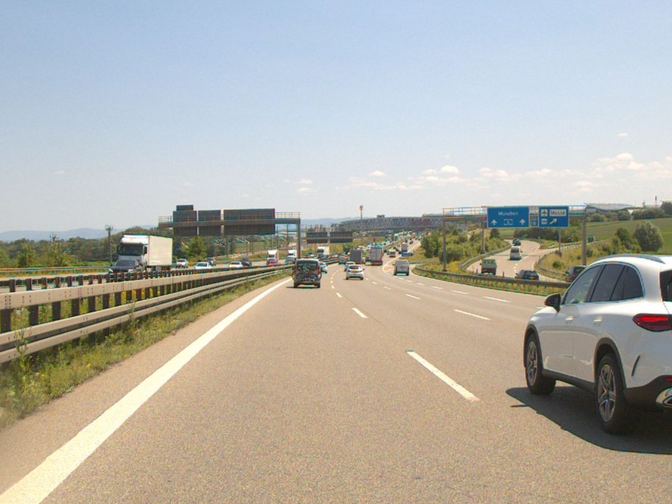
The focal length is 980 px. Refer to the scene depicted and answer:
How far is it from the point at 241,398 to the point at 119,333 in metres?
8.86

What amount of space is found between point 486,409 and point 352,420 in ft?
5.92

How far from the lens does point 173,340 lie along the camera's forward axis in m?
19.6

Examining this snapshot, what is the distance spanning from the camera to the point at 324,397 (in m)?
11.6

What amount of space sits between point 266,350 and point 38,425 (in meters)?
8.68

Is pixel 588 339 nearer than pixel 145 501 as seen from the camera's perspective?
No

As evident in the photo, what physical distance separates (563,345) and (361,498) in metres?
4.92

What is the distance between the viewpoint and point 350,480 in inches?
281

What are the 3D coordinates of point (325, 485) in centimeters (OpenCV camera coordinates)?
(-7, 157, 692)

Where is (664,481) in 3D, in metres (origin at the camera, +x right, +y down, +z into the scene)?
(2.40, 1.60, 7.25)

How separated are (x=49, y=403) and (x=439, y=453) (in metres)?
4.69

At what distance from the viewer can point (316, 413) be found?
1025cm

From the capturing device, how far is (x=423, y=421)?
987 cm

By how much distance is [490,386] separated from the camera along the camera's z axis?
13.0 metres

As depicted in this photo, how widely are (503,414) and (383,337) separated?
11.4 metres

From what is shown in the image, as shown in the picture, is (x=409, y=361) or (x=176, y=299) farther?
(x=176, y=299)

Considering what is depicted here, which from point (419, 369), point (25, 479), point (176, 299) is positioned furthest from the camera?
point (176, 299)

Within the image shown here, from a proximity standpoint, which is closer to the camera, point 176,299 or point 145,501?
point 145,501

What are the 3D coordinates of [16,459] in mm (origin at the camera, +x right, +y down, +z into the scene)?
(-2506, 1556, 7643)

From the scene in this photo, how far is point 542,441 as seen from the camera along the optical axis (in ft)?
28.9

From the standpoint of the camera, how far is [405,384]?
42.5 feet

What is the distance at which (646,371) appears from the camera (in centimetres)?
859

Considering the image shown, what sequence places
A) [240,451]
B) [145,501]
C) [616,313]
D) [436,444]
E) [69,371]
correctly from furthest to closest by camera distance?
[69,371], [616,313], [436,444], [240,451], [145,501]
